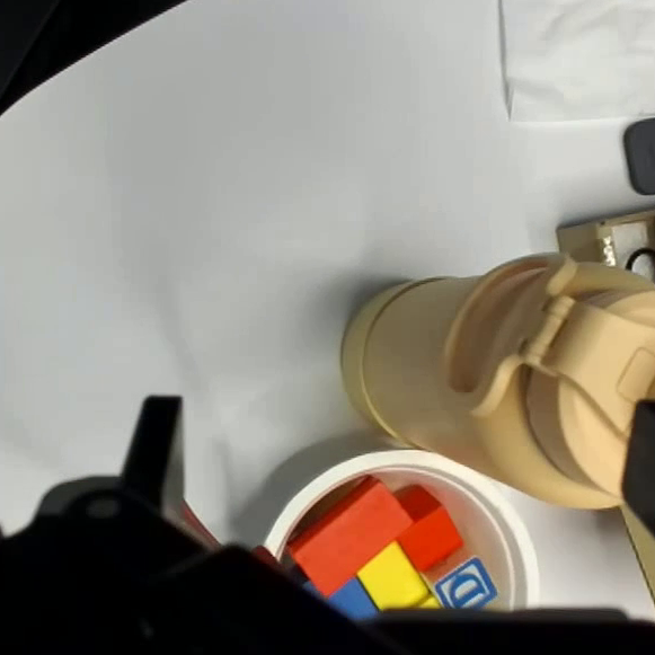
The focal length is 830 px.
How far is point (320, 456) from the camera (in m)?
0.481
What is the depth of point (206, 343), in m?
0.472
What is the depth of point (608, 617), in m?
0.097
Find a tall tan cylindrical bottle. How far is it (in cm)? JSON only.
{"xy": [506, 361], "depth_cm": 26.7}
